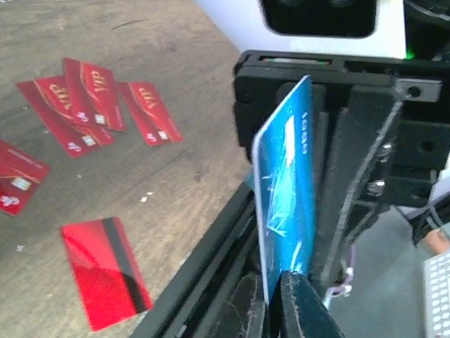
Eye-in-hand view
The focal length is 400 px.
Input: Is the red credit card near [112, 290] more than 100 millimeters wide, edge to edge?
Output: no
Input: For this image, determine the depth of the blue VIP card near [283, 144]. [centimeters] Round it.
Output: Somewhere near 9 centimeters.
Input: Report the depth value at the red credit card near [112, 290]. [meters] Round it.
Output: 0.31 meters or so.
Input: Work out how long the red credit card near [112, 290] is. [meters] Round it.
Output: Estimated 0.08 meters.
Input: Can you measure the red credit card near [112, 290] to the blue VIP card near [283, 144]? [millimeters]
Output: Around 280 millimeters.
